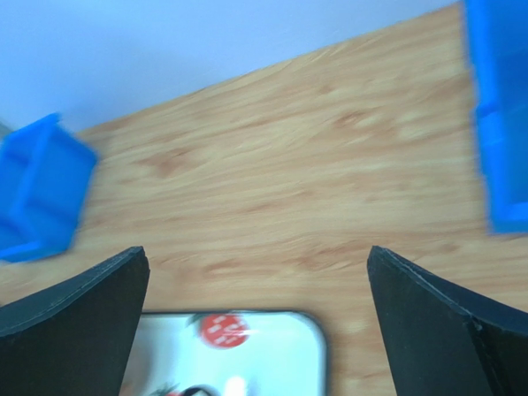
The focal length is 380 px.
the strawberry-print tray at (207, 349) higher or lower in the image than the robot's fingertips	lower
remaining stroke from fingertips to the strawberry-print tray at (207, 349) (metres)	0.073
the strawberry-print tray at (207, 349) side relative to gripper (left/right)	left
